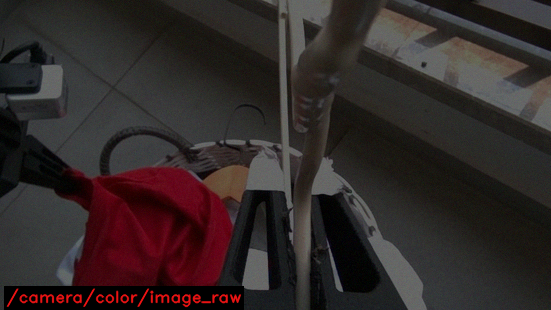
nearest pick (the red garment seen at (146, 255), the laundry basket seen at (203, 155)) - the red garment
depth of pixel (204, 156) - 0.538 m
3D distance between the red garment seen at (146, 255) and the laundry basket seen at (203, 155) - 0.186 m
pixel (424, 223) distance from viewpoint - 0.744 m
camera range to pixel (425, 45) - 0.571 m
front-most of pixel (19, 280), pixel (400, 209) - pixel (400, 209)
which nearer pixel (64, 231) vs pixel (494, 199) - pixel (494, 199)
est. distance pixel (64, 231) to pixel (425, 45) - 0.844 m
